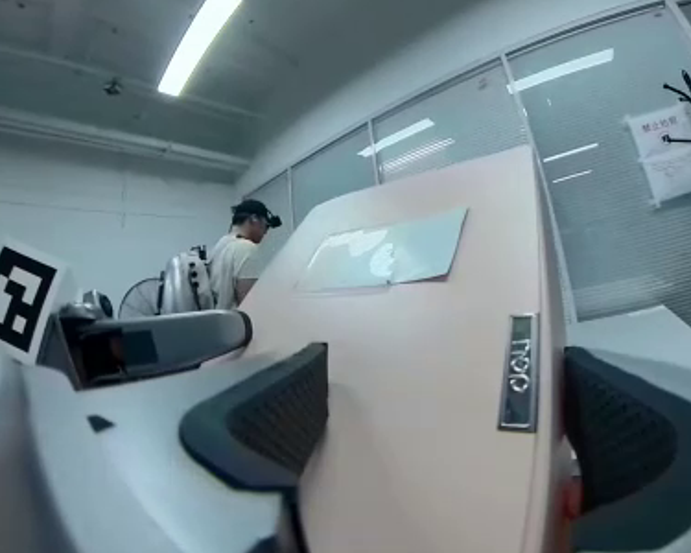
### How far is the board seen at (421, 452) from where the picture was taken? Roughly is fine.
About 8 cm.

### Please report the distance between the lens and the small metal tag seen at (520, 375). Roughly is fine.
About 7 cm.

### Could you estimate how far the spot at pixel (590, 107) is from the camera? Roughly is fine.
About 83 cm.

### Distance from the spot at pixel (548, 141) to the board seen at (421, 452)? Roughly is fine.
About 157 cm.

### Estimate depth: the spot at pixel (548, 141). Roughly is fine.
About 104 cm.

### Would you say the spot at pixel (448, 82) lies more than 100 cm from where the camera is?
Yes.

